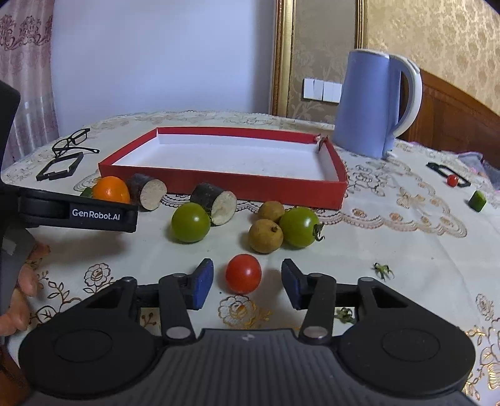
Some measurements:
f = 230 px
### If the photo were cut along a vertical line running between the blue kettle and the red tomato at (243,272), which piece would hold the red tomato at (243,272), the left or right one?
left

### Suppose the red tomato at (243,272) slid a tiny bit left within the picture. Would its on-screen distance from the blue kettle grow?
yes

### To bring the camera into contact with one of the blue kettle or the red tomato at (243,272), which needs less travel?
the red tomato

### Taking image rows numbered from the bottom, is the row of the red tomato at (243,272) minus the row of the blue kettle negative or positive?
negative

